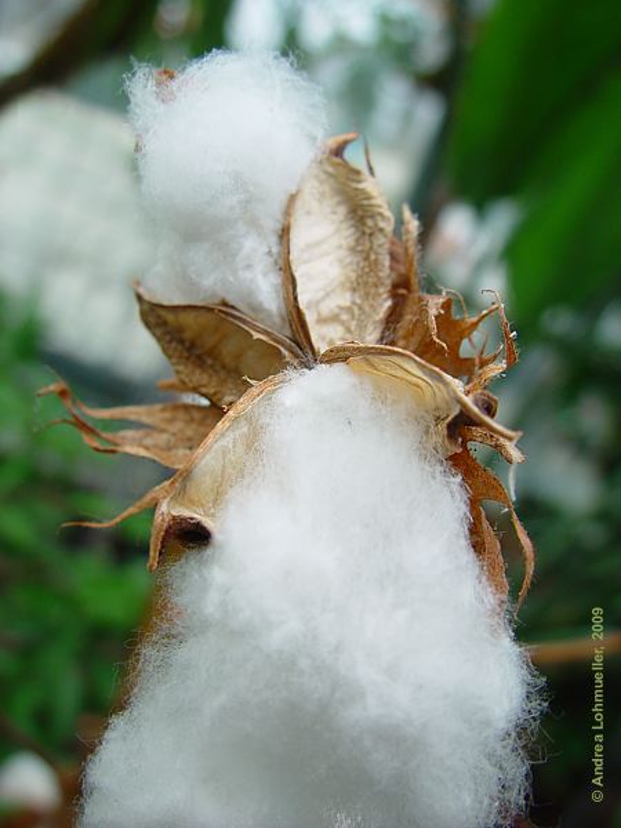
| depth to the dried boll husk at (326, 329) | 22 cm |
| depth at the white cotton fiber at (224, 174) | 22 cm |
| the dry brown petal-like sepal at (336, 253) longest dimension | 4 cm |
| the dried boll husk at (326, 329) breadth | 8 cm |
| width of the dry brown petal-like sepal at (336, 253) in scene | 2 cm |
